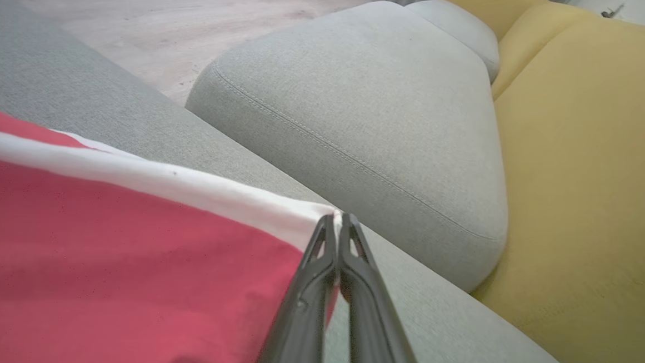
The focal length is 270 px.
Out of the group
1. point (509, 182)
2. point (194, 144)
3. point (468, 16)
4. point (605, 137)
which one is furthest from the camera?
point (468, 16)

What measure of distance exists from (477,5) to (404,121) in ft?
7.373

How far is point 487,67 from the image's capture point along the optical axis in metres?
1.268

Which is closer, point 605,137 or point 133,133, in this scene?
point 133,133

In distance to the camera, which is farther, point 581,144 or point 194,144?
point 581,144

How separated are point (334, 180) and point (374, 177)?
5.6cm

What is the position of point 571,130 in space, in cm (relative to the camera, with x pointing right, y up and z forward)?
(47.7, 9.8, 50.0)

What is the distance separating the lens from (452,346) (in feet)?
0.649

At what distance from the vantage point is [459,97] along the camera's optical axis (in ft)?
2.001

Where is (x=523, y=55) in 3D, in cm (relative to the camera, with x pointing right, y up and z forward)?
(87.2, 55.0, 116.8)

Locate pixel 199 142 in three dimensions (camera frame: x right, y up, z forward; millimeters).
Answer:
(-110, 35, 253)

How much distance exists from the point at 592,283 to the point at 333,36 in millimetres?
575

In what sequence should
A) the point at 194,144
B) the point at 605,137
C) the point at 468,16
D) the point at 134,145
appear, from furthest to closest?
the point at 468,16
the point at 605,137
the point at 194,144
the point at 134,145

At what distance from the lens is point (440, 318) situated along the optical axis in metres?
0.214

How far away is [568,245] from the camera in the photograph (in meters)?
0.340

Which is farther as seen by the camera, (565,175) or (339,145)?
(565,175)

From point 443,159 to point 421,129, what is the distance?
62 mm

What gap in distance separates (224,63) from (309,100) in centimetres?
13.8

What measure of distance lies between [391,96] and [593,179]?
1.074ft

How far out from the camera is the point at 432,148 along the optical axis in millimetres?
426

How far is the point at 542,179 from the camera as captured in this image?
483 mm

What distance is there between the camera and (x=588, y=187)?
371mm

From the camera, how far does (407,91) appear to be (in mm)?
512
